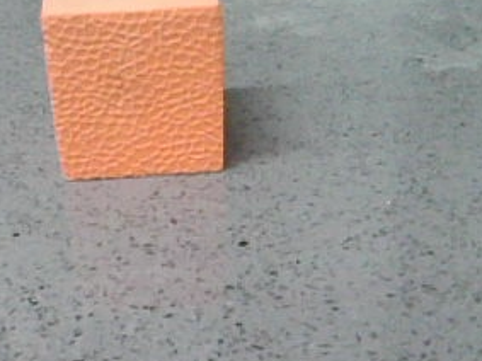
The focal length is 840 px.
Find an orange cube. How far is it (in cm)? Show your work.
Location: (133, 67)
Edge pixels: (47, 73), (226, 62)
Size in pixels = sqrt((226 - 47)^2 + (73 - 62)^2) = 179 px
True size: about 6.0 cm
Depth = focal length * true size / size in pixels = 840 * 6.0 / 179 = 28.2 cm
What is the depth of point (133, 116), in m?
0.293
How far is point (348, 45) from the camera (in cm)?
40.7
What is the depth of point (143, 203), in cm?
29.2
